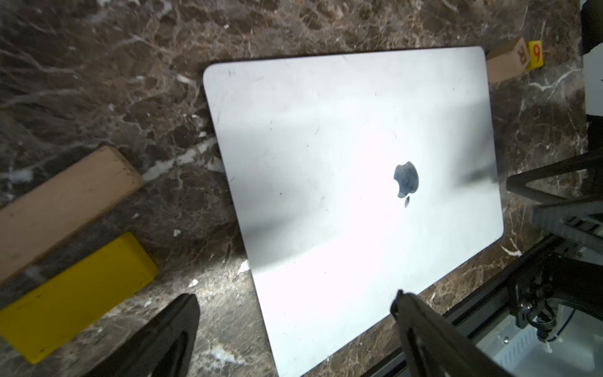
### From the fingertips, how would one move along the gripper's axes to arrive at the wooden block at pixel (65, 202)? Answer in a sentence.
Head 11.5 cm to the left, 3.2 cm up and 2.8 cm forward.

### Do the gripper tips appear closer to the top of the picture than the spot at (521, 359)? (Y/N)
Y.

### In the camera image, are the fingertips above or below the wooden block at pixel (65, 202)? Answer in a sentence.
The fingertips appear below the wooden block at pixel (65, 202) in the camera image.

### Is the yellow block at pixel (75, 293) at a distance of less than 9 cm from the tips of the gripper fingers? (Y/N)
N.

